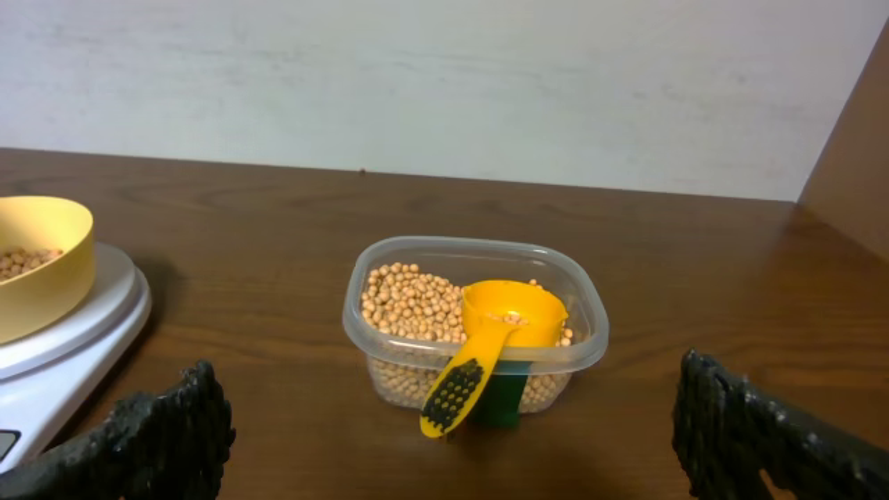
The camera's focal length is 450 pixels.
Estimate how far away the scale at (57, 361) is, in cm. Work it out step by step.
Actual span ≈ 4.6 cm
Edge pixels: (29, 336), (94, 388)
Span in the image = √((94 - 29)² + (388 - 336)²) = 83 px
Depth = focal length · actual span / span in the image = 450 · 4.6 / 83 = 24.9 cm
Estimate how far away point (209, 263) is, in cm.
40.5
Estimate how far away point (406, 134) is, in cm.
58.4
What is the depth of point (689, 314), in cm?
40.2
